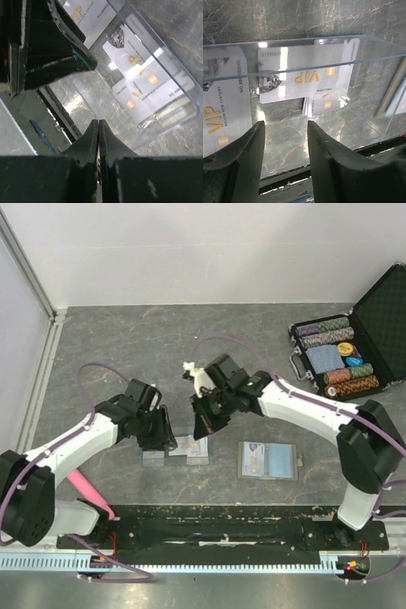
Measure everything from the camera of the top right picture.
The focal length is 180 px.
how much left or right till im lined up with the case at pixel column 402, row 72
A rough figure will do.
right 15 centimetres
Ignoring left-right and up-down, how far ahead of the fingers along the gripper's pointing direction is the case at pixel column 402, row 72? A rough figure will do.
approximately 10 centimetres
